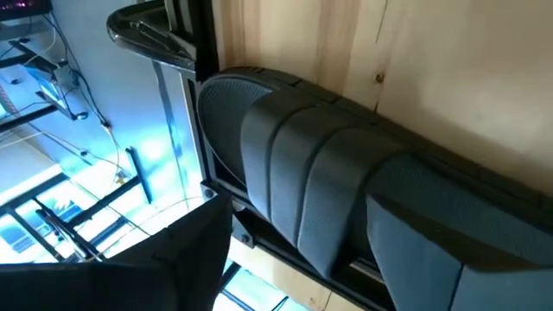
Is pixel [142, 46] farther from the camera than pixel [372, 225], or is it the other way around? pixel [142, 46]
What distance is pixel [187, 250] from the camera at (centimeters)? 6.3 cm
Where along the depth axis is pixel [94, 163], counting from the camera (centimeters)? 296.7 cm
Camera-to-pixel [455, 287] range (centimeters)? 6.1 cm
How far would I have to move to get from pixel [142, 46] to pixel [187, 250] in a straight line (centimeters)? 16.1 cm
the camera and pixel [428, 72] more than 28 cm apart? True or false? false
